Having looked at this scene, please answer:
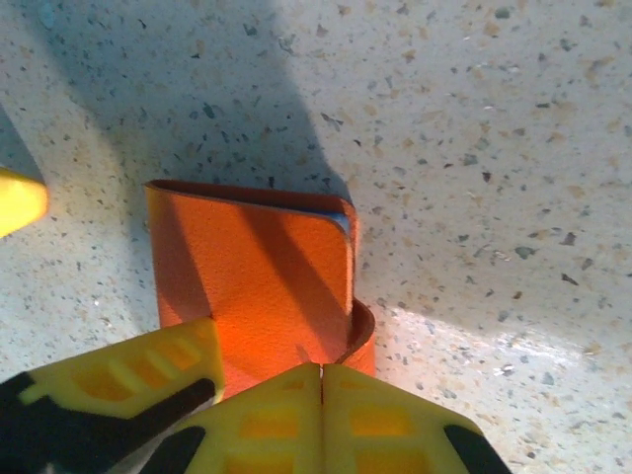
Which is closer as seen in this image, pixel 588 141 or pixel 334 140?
pixel 588 141

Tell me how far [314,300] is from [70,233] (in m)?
0.116

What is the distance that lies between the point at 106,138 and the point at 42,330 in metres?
0.113

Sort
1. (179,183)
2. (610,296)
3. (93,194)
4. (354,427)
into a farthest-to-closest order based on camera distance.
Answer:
1. (93,194)
2. (179,183)
3. (610,296)
4. (354,427)

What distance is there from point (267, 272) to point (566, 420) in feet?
0.299

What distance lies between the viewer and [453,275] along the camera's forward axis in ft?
0.340

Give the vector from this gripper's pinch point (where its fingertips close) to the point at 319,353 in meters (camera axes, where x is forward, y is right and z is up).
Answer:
(0.022, -0.001, 0.001)

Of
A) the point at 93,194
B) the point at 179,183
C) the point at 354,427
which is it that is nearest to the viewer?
the point at 354,427

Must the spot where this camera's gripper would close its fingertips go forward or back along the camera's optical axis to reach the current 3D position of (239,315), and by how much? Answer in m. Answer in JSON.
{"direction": "forward", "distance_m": 0.028}

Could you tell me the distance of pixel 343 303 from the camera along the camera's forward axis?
10.7 centimetres

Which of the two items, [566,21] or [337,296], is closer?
[566,21]

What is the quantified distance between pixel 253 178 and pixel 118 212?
6.2 centimetres

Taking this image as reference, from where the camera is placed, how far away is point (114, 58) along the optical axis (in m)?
0.127

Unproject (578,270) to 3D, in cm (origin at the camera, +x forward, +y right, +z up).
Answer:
(9.2, 6.3, -0.7)

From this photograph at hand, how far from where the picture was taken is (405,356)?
117 millimetres

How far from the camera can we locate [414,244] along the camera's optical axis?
0.106 metres

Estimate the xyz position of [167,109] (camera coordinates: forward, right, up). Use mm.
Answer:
(124, -48, 43)

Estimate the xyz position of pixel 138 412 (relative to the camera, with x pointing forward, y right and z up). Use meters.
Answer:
(0.075, -0.035, -0.034)

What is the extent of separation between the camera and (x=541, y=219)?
0.302 feet

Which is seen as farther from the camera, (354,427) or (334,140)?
(334,140)

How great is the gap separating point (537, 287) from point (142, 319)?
0.469 feet

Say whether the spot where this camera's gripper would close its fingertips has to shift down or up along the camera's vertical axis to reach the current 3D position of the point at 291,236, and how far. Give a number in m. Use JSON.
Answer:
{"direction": "up", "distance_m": 0.036}

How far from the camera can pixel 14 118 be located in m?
0.154

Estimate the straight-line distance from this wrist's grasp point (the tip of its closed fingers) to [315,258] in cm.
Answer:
3.3

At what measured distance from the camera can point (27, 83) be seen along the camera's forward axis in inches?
5.73

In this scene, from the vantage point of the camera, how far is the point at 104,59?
0.421ft

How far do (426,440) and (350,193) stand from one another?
6.7 centimetres
